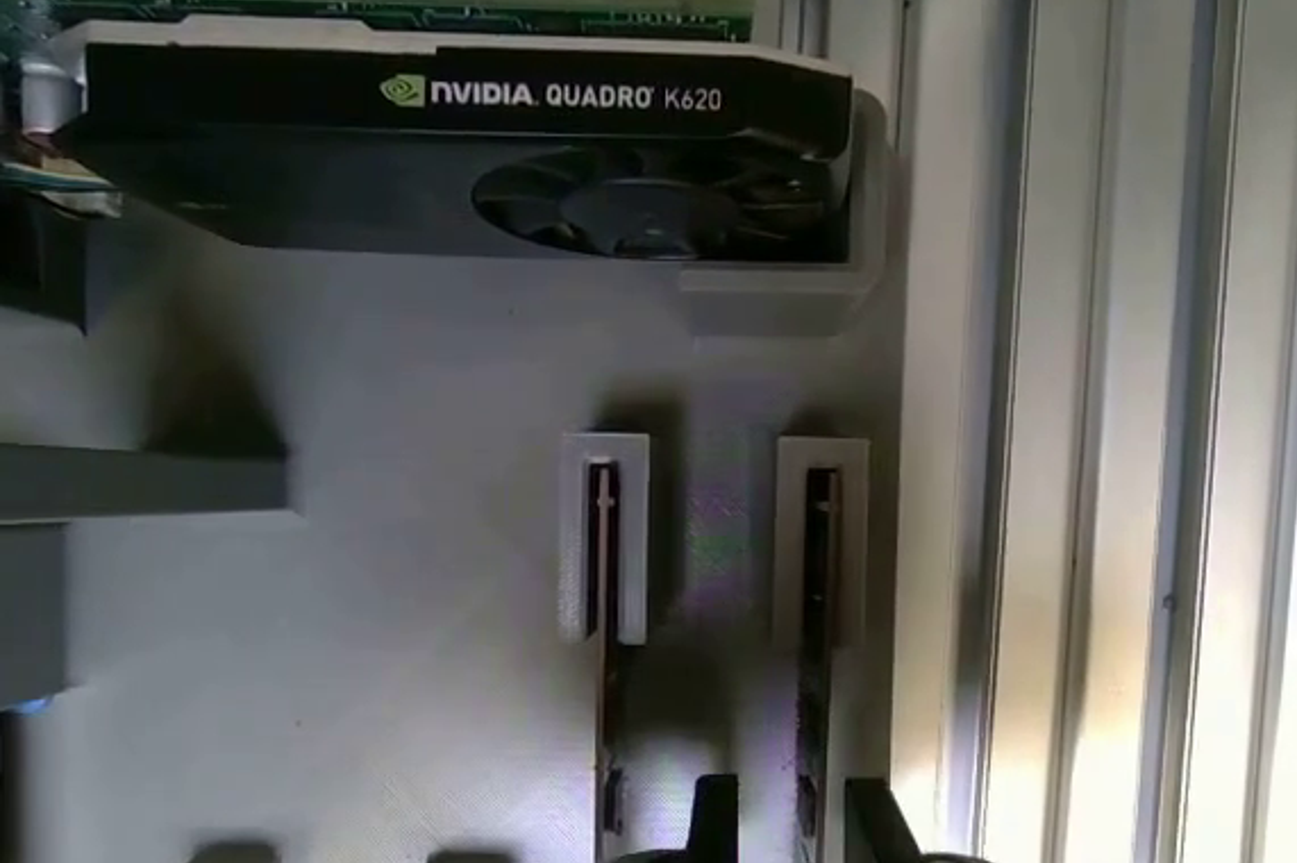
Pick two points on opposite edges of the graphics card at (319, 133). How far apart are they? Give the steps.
Real size ≈ 9.7 cm
Opposite edges: (26, 120), (850, 158)
Apparent size = √((850 − 26)² + (158 − 120)²) = 825 px
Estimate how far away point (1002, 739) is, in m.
0.176
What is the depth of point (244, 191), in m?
0.115
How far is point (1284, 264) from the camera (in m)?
0.172
